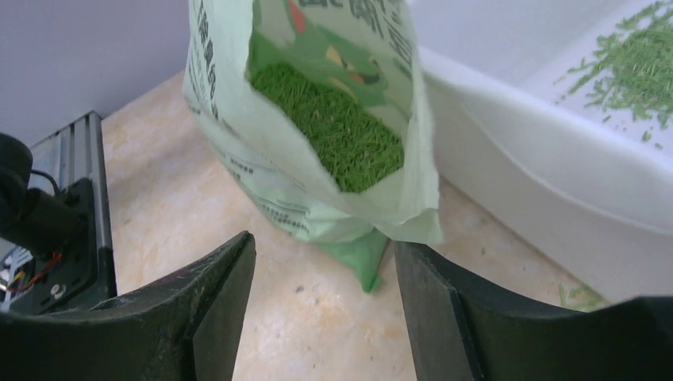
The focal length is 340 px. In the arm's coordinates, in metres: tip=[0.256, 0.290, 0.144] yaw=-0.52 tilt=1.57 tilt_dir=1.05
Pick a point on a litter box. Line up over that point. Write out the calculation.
Litter box: pixel (567, 174)
Spot straight below the gripper: (383, 335)
Error right in the picture ~ 0.105 m
Error up in the picture ~ 0.018 m
Picture right, in the arm's axes = (cos(yaw), sin(yaw)) = (cos(-0.52), sin(-0.52)) = (0.868, -0.497)
Picture up, in the arm's axes = (-sin(yaw), cos(yaw)) = (0.497, 0.868)
Move = error right * picture right + error up * picture up = 0.105 * (0.868, -0.497) + 0.018 * (0.497, 0.868) = (0.100, -0.037) m
Goal = tip + move = (0.256, 0.290) + (0.100, -0.037) = (0.356, 0.253) m
Distance to move = sqrt(0.100**2 + (-0.037)**2) = 0.107 m
Lined up before the move (within 0.02 m)? 0.107 >= 0.02, so no
